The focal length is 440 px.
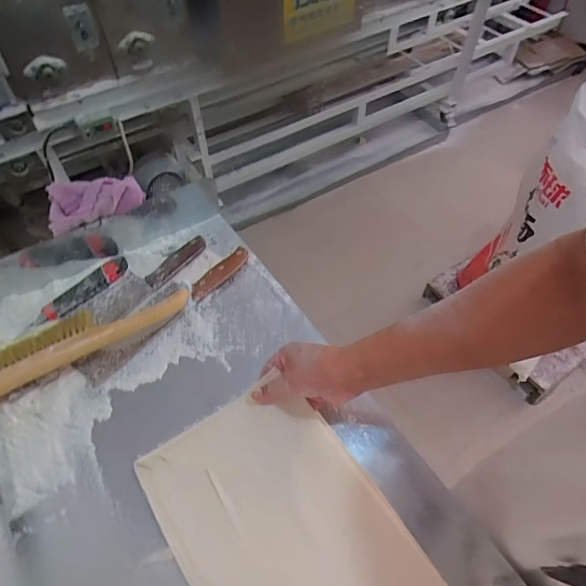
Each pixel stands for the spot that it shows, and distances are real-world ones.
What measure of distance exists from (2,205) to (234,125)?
45.98 inches

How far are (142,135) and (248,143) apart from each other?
0.572 meters

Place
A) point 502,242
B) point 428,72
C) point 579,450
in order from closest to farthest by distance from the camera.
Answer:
point 579,450 < point 502,242 < point 428,72

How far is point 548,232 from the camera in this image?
1.184 meters

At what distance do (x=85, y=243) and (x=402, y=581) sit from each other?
0.647m

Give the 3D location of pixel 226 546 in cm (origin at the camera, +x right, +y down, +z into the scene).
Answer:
(-7.4, 28.6, 49.9)

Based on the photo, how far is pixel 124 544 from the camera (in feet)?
1.589

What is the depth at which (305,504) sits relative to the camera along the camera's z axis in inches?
20.74

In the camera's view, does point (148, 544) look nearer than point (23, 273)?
Yes

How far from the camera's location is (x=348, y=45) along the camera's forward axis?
1846 millimetres

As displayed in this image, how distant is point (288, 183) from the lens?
2.215 metres

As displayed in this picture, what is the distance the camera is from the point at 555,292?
387mm

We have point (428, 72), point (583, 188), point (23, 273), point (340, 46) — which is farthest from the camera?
point (428, 72)

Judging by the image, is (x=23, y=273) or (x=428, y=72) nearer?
(x=23, y=273)

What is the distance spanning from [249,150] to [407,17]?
85.0cm

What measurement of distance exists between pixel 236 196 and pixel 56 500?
5.717 ft

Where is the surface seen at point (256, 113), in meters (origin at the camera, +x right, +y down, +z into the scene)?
(-0.189, -0.943, 2.322)

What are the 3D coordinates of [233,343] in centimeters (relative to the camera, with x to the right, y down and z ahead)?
(-8.6, 7.4, 64.7)

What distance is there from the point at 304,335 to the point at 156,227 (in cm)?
33.4

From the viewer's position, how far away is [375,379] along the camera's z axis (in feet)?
1.634

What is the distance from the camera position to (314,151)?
2.205m

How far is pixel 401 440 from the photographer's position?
57.0 cm

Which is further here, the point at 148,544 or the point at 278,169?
the point at 278,169
